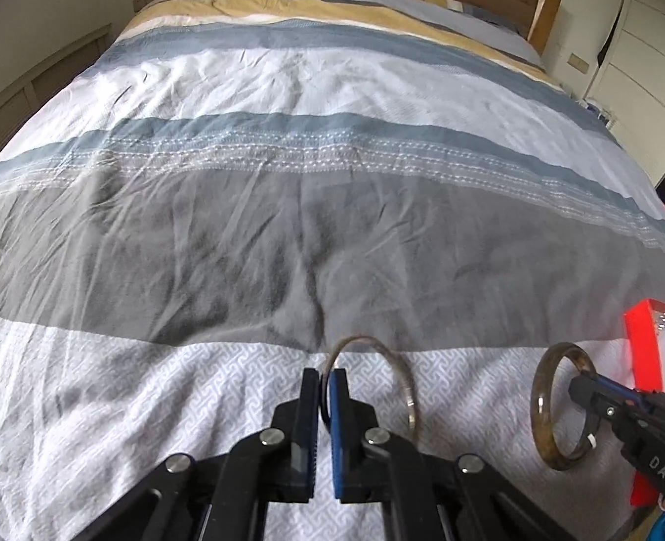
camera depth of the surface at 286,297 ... 18 centimeters
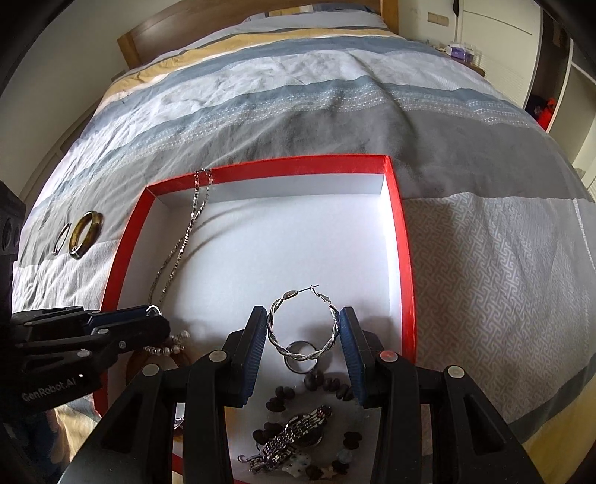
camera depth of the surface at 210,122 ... 27 centimeters
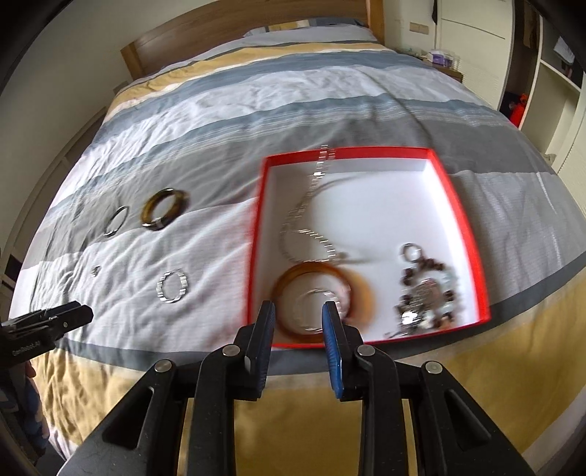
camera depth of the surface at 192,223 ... 27 centimeters
